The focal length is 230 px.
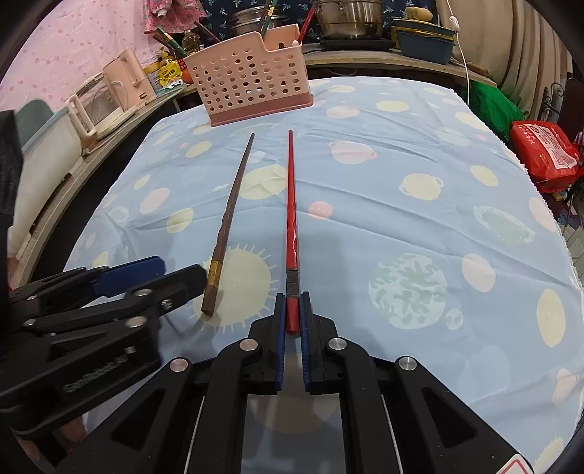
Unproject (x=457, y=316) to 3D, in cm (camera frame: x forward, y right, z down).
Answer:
(10.6, 9.9, 4.3)

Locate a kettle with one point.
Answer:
(127,80)

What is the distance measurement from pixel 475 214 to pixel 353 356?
162mm

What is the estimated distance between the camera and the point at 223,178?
0.758 ft

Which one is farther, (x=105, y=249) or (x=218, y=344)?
(x=105, y=249)

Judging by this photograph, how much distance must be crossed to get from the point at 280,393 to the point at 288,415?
0.01 m

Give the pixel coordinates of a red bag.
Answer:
(544, 153)

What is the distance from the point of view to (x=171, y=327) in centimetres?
14.0

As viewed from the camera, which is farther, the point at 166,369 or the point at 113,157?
the point at 113,157

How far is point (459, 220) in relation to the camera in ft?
0.47

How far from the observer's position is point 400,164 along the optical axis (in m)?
0.19

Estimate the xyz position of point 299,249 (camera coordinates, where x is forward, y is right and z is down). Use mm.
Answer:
(157, 4, 3)

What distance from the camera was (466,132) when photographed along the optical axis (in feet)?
0.68

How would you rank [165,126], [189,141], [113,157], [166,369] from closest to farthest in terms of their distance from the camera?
[166,369] → [189,141] → [165,126] → [113,157]

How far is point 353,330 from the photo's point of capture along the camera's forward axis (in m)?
0.12

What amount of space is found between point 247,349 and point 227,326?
0.07m

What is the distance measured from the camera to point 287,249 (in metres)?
0.15

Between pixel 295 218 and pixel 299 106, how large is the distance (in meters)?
0.24

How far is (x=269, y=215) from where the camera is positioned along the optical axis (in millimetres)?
182
